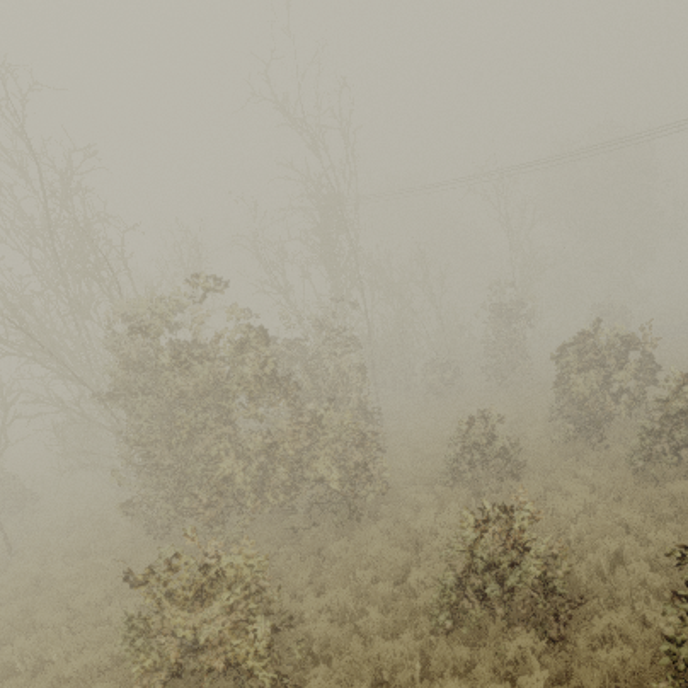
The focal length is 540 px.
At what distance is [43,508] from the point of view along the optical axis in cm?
2073

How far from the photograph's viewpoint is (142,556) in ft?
43.5

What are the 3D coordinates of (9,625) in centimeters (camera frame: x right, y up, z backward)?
(-679, -583, -1130)

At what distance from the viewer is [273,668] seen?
691cm

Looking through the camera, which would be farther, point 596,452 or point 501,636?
point 596,452

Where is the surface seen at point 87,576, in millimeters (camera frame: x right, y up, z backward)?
(-6038, -5597, -13089)

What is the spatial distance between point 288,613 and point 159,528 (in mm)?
6404

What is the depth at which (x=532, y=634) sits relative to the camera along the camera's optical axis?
22.8 feet

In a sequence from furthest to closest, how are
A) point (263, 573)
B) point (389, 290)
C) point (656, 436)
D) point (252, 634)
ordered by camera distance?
point (389, 290) → point (656, 436) → point (263, 573) → point (252, 634)

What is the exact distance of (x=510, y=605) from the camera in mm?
7896

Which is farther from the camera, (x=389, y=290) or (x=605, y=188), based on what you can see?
(x=605, y=188)

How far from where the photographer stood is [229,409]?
453 inches

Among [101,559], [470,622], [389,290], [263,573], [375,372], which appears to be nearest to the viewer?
[470,622]

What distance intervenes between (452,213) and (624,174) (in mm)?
16914

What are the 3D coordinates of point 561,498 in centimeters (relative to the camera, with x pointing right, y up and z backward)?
(499, -355, -1166)

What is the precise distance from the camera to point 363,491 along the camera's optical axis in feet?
44.7

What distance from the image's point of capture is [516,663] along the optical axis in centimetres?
718

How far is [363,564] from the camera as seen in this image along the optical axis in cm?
1069

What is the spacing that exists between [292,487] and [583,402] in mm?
9038

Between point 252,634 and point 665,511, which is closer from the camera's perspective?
point 252,634
